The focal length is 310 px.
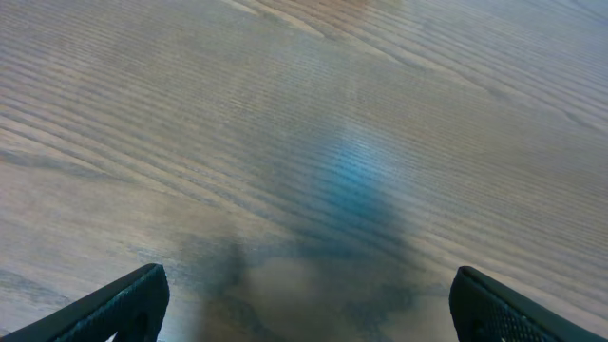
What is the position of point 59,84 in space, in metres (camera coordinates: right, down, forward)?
(-0.165, -0.058, 0.203)

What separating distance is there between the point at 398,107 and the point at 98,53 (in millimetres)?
230

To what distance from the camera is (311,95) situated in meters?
0.240

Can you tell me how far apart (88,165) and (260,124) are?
0.354ft

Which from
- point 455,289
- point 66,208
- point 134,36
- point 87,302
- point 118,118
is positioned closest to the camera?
point 87,302

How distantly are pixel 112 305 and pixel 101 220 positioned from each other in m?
0.120

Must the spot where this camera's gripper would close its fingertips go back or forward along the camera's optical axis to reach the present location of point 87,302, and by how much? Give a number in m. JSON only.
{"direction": "back", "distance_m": 0.029}

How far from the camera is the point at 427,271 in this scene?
190mm

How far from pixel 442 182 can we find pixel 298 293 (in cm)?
13.0

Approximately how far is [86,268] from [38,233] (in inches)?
1.30

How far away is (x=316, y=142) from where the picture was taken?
0.720 ft

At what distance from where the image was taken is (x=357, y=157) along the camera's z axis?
0.724ft

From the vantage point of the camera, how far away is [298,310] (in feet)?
0.546

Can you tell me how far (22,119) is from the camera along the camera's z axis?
187mm

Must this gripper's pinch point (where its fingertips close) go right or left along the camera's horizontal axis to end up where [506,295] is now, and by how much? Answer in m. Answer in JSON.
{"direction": "right", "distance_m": 0.048}

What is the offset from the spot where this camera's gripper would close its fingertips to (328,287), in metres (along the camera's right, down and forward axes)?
(0.013, 0.032, 0.080)

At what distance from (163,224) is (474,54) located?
317 mm

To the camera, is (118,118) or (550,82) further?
(550,82)

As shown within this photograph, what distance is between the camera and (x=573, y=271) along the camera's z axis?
0.688ft

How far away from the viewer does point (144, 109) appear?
0.206 meters

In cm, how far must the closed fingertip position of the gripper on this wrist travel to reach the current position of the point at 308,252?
8.8

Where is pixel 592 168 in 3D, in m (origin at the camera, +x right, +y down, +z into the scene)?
(0.244, -0.003, 0.261)

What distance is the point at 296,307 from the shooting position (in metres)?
0.167

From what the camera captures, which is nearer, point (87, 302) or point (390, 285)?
point (87, 302)

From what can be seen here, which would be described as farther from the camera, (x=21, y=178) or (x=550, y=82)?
(x=550, y=82)

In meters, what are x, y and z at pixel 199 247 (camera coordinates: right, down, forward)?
(-0.060, 0.042, 0.172)

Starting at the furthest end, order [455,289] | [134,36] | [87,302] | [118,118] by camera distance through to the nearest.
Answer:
1. [134,36]
2. [118,118]
3. [455,289]
4. [87,302]
